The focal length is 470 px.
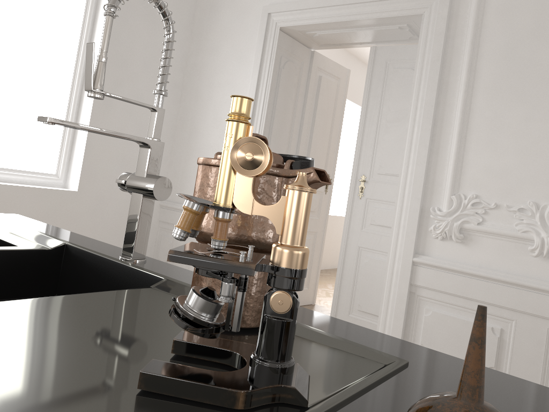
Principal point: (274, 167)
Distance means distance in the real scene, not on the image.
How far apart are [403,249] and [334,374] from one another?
2623 mm

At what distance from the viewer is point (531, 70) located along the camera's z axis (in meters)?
2.79

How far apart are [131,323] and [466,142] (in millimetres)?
2726

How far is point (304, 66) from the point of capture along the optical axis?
4350mm

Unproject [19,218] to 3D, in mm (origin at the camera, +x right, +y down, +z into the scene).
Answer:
(-748, 146, 1387)

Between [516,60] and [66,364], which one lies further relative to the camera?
[516,60]

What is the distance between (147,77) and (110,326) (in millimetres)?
3824

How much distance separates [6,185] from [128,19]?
1654 mm

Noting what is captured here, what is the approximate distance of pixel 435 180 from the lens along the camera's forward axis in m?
3.03

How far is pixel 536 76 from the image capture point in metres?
2.77

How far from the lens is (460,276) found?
285 cm

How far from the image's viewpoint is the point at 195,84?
442cm

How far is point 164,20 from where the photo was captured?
1.04 m

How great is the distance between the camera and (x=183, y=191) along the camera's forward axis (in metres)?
4.34

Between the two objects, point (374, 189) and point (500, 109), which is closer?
point (500, 109)

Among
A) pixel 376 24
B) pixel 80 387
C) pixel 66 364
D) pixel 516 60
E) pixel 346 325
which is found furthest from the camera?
pixel 376 24

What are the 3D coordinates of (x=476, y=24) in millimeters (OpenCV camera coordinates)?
(1275, -905, 2986)

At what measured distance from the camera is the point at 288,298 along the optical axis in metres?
0.47

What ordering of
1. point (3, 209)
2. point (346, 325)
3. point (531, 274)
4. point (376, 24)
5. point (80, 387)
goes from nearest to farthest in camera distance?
1. point (80, 387)
2. point (346, 325)
3. point (531, 274)
4. point (3, 209)
5. point (376, 24)

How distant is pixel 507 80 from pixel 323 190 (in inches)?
86.6

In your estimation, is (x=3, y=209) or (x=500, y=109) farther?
(x=3, y=209)

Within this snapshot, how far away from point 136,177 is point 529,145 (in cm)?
247

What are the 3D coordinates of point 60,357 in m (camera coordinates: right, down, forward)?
(-0.22, 0.19, 0.49)
